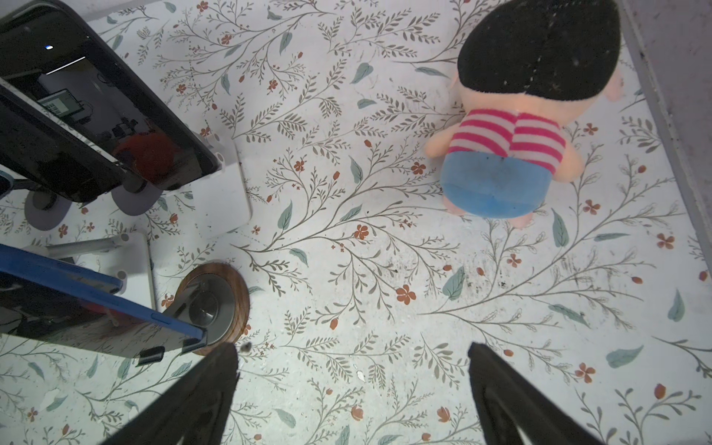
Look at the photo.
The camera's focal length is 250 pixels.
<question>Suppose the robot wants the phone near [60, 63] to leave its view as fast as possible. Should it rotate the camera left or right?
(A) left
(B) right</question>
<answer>B</answer>
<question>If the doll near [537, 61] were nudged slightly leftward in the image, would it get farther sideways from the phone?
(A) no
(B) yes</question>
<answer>A</answer>
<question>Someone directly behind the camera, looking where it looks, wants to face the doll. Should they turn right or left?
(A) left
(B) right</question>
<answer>B</answer>
